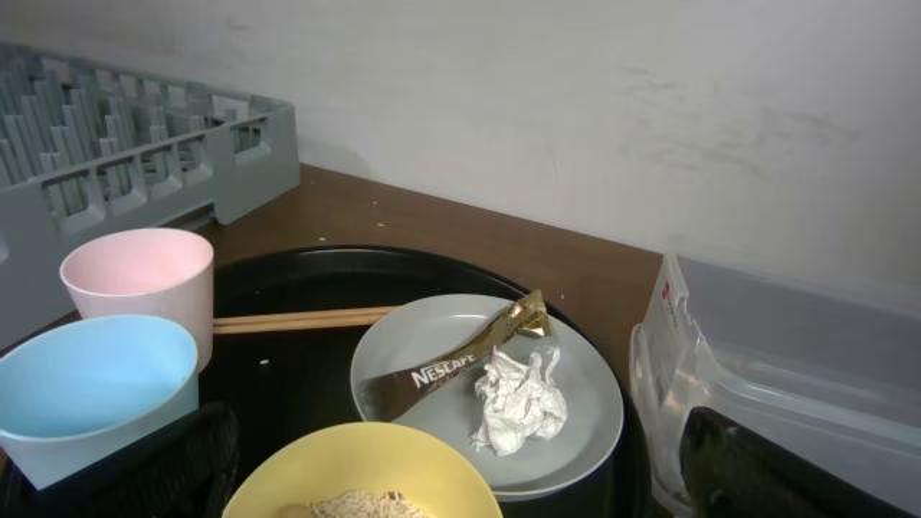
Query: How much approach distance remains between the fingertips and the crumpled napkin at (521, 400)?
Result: 0.163 metres
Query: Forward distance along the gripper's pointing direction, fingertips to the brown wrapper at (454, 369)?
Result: 0.183 metres
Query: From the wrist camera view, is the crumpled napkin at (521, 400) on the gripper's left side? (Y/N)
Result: N
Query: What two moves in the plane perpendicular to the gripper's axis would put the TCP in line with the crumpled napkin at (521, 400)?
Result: right by 0.041 metres; down by 0.137 metres
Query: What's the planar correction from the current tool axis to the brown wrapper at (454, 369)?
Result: left by 0.003 metres; down by 0.127 metres
